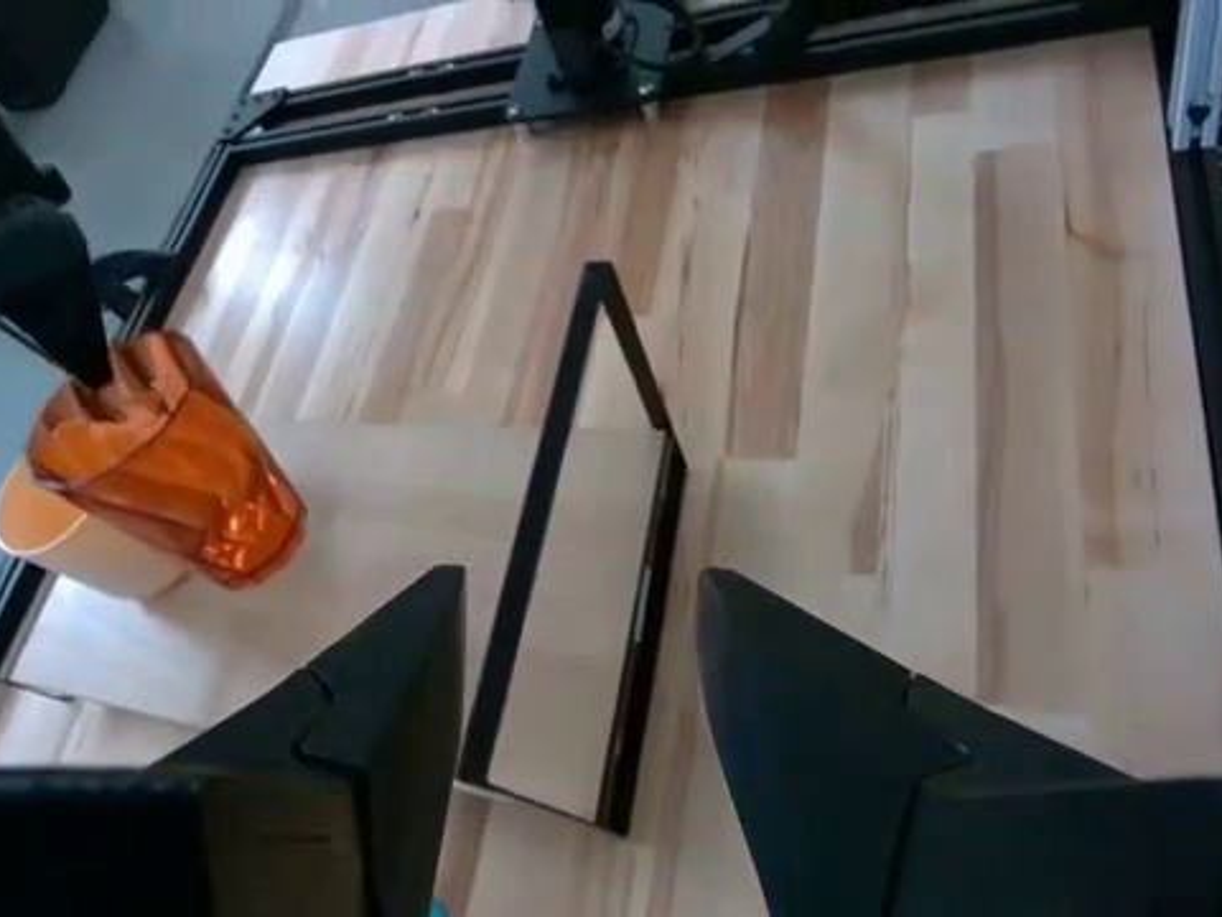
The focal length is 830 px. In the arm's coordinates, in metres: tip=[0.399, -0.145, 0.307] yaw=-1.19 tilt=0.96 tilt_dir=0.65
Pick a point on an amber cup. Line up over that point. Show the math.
Amber cup: at (148, 449)
Going straight down, the gripper lands at: (809, 869)
Error right in the picture ~ -0.221 m
Error up in the picture ~ 0.148 m
Picture right, in the arm's axes = (cos(yaw), sin(yaw)) = (cos(-1.19), sin(-1.19)) = (0.372, -0.928)
Picture up, in the arm's axes = (-sin(yaw), cos(yaw)) = (0.928, 0.372)
Move = error right * picture right + error up * picture up = -0.221 * (0.372, -0.928) + 0.148 * (0.928, 0.372) = (0.055, 0.260) m
Goal = tip + move = (0.399, -0.145) + (0.055, 0.260) = (0.454, 0.115) m
Distance to move = sqrt(0.055**2 + 0.260**2) = 0.266 m
Lined up before moving (within 0.02 m)? 0.266 >= 0.02, so no
